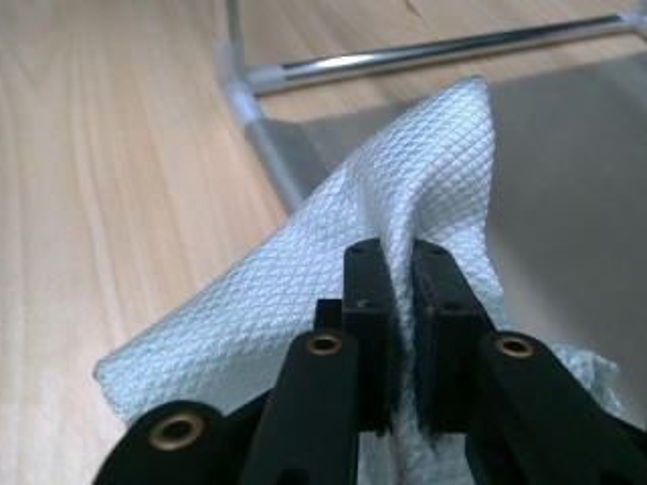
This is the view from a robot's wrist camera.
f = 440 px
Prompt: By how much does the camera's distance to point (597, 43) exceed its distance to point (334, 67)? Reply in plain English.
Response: by 45mm

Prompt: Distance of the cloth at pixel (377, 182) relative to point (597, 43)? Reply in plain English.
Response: 238mm

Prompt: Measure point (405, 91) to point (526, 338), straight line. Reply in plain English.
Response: My estimate is 165mm.

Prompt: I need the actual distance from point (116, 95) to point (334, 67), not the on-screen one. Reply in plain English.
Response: It comes to 96mm.

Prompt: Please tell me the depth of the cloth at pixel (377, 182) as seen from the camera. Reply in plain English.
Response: Roughly 101mm from the viewpoint.

